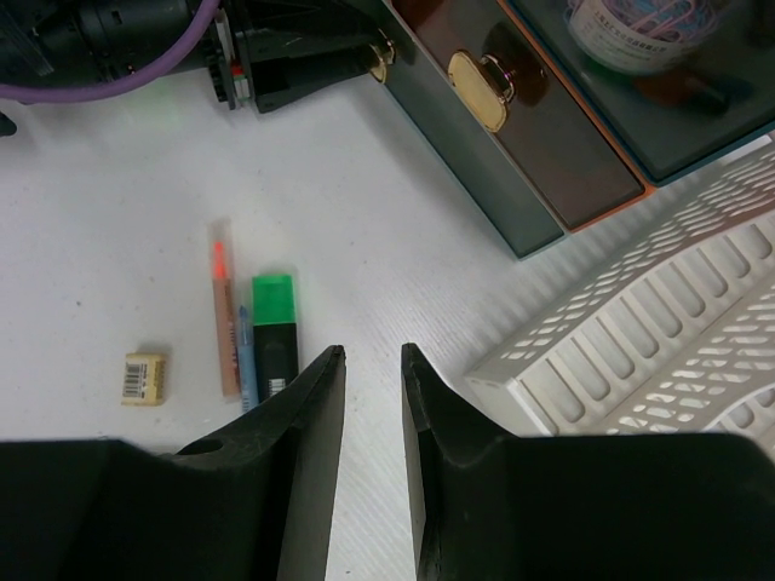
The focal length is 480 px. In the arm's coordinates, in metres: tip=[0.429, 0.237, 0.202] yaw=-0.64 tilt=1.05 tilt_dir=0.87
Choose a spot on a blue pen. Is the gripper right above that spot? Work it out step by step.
Blue pen: pixel (248, 386)
Going straight down, the gripper lands at: (356, 368)
Error right in the picture ≈ -0.068 m
Error up in the picture ≈ -0.011 m
Picture right, in the arm's axes = (cos(yaw), sin(yaw)) = (cos(-0.64), sin(-0.64)) = (0.802, -0.597)
Picture up, in the arm's axes = (-sin(yaw), cos(yaw)) = (0.597, 0.802)
Move = error right × picture right + error up × picture up = -0.068 × (0.802, -0.597) + (-0.011) × (0.597, 0.802) = (-0.061, 0.032) m
Goal = tip + move = (0.429, 0.237) + (-0.061, 0.032) = (0.368, 0.269) m
Distance to move = √((-0.061)² + 0.032²) = 0.069 m
Lined up (within 0.02 m)? 0.069 ≥ 0.02, so no
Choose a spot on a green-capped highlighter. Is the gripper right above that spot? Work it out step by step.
Green-capped highlighter: pixel (275, 344)
Going straight down, the gripper lands at: (356, 368)
Error right in the picture ≈ -0.051 m
Error up in the picture ≈ 0.015 m
Picture right, in the arm's axes = (cos(yaw), sin(yaw)) = (cos(-0.64), sin(-0.64)) = (0.802, -0.597)
Picture up, in the arm's axes = (-sin(yaw), cos(yaw)) = (0.597, 0.802)
Move = error right × picture right + error up × picture up = -0.051 × (0.802, -0.597) + 0.015 × (0.597, 0.802) = (-0.032, 0.042) m
Goal = tip + move = (0.429, 0.237) + (-0.032, 0.042) = (0.397, 0.279) m
Distance to move = √((-0.032)² + 0.042²) = 0.053 m
Lined up (within 0.02 m)? 0.053 ≥ 0.02, so no
